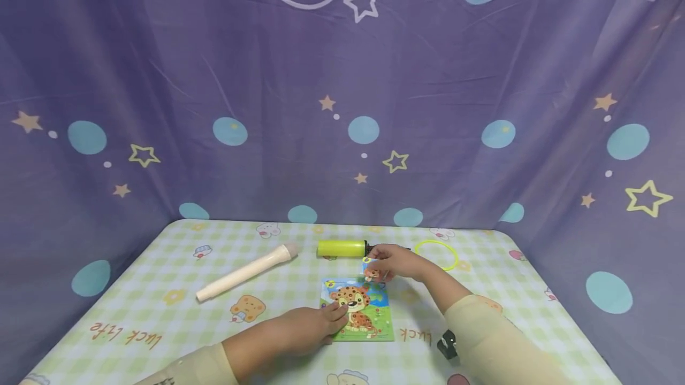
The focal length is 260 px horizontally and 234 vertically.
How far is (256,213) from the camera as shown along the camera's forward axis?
0.74 meters

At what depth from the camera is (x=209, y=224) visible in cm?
74.6

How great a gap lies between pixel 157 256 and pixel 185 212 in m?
0.15

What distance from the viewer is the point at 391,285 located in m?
0.59

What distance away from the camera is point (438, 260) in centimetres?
66.4

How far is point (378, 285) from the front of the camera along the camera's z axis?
0.58 m

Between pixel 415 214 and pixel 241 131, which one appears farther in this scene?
pixel 415 214

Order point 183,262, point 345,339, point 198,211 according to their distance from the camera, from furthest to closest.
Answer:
point 198,211
point 183,262
point 345,339

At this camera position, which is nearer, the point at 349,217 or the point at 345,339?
the point at 345,339

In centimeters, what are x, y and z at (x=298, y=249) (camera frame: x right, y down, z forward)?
(-13.5, 16.7, 66.9)

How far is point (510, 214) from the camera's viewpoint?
2.440 ft

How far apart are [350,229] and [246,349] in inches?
18.35

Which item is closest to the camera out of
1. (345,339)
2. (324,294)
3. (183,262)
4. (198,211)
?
(345,339)

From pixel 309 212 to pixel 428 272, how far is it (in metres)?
0.38

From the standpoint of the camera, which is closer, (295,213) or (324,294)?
(324,294)

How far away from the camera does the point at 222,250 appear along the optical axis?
25.83 inches

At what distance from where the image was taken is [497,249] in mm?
708

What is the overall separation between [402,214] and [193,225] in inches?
23.94

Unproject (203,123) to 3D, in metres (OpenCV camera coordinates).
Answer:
(-0.322, -0.169, 0.562)

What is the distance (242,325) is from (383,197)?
18.04 inches

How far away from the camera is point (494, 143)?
0.61m

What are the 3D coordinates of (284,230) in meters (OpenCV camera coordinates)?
(-0.186, 0.122, 0.732)

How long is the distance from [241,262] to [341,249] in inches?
9.72
